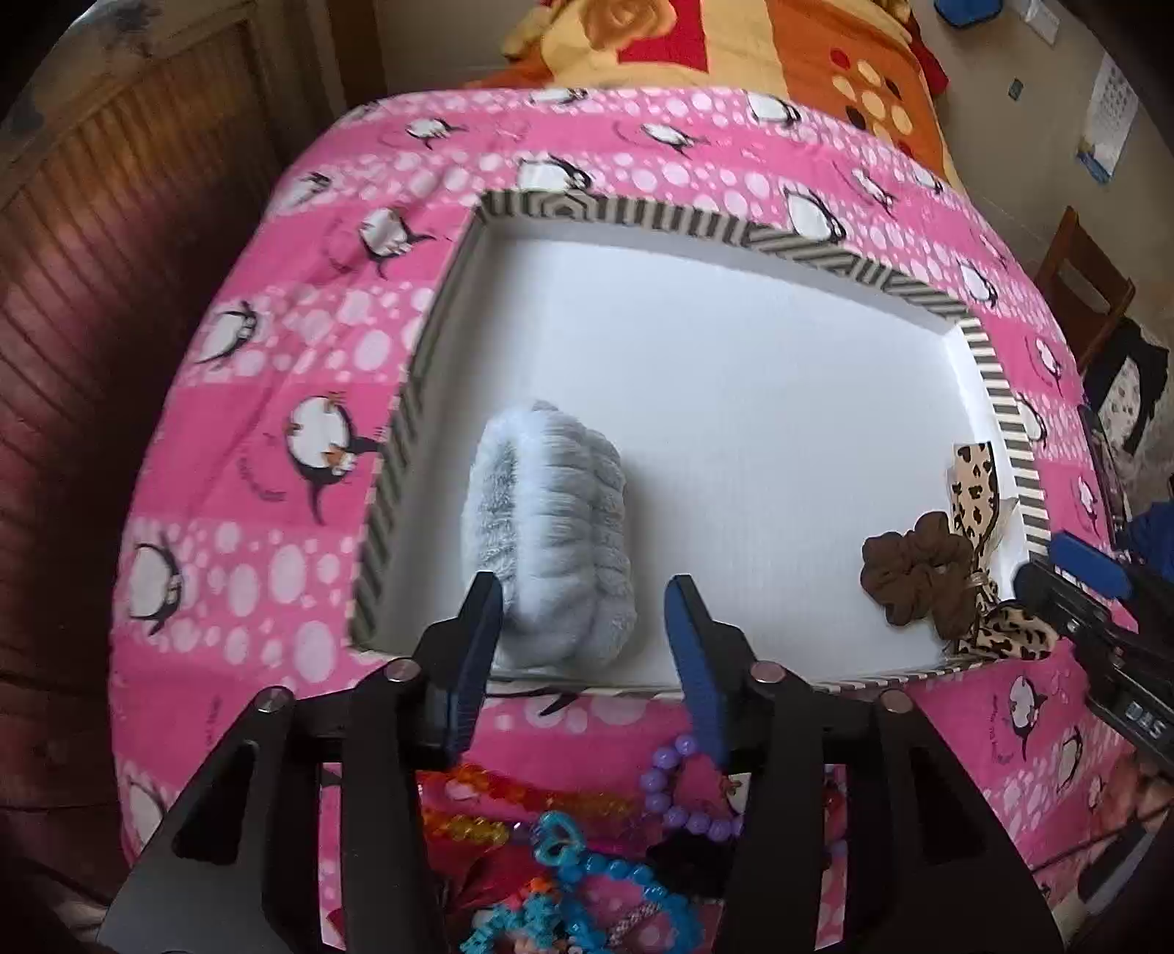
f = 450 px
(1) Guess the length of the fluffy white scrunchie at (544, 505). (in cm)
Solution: 7.8 centimeters.
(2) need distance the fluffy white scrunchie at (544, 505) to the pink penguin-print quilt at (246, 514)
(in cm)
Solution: They're about 14.1 centimeters apart.
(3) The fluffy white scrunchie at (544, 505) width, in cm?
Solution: My estimate is 5.1 centimeters.
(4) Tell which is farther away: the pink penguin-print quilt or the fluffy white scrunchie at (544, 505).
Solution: the pink penguin-print quilt
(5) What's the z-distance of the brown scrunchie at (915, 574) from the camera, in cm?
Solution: That's 15.5 centimeters.
